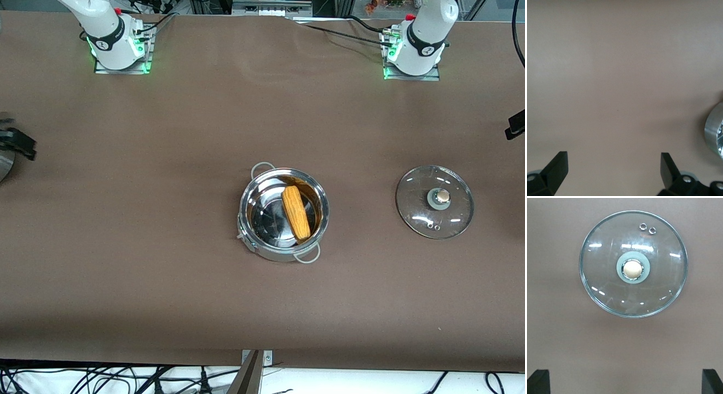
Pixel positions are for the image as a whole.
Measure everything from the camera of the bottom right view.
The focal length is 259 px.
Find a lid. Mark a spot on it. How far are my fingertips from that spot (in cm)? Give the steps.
Where the fingertips would meet: at (626, 375), depth ≈ 16.4 cm
Lid: at (634, 265), depth ≈ 56.1 cm
Forward = object depth - fingertip depth = 56.1 - 16.4 = 39.7 cm
Right of the fingertips ≈ -0.9 cm
Down from the fingertips ≈ -8.8 cm
Straight-line distance = √(forward² + right² + down²) = √(39.7² + (-0.9)² + (-8.8)²) = 40.7 cm
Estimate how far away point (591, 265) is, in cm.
57.5
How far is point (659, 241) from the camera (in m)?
0.567
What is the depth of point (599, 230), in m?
0.562
